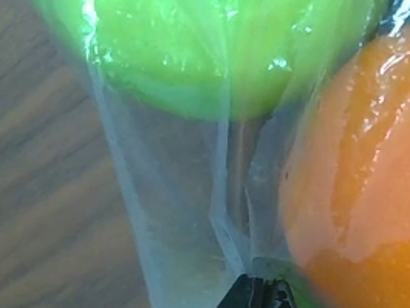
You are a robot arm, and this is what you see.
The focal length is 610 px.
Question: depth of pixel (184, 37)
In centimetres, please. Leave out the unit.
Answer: 13.9

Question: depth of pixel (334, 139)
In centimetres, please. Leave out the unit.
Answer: 11.3

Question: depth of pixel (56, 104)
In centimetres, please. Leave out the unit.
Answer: 19.8

